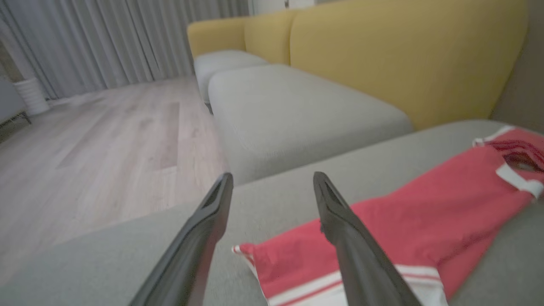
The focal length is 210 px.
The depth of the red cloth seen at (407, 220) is 0.232 m.
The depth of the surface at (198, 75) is 1.648 m.
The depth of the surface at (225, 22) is 2.286 m.
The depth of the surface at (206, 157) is 1.152 m.
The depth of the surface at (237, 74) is 1.178 m.
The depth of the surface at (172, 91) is 2.410 m.
